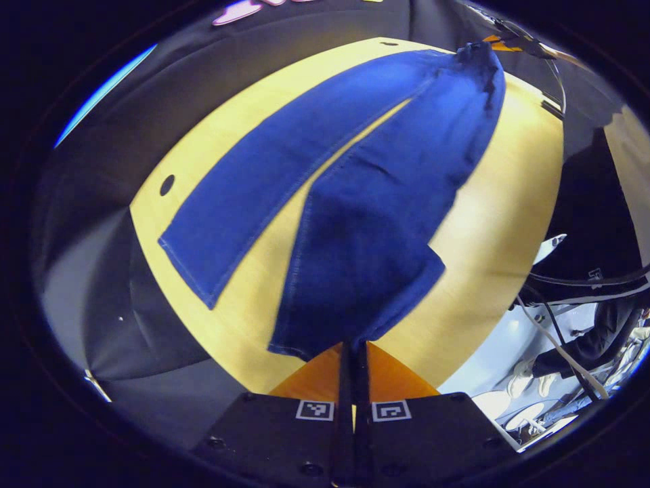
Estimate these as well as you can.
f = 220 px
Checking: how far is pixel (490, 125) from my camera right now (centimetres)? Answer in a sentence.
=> Measured from the camera, pixel (490, 125) is 22.7 centimetres away.
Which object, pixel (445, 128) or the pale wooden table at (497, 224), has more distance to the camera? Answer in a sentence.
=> Depth comparison of pixel (445, 128) and the pale wooden table at (497, 224): the farther is pixel (445, 128).
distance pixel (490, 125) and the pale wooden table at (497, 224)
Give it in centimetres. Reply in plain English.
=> Straight-line distance, pixel (490, 125) to the pale wooden table at (497, 224): 20.5 centimetres.
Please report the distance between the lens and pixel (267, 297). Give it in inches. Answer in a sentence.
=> Relative to the camera, pixel (267, 297) sits at a depth of 10.0 inches.
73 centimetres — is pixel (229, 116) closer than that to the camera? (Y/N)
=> Y
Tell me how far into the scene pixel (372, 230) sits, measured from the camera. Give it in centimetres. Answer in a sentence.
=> In this image, the depth of pixel (372, 230) is roughly 23.8 centimetres.
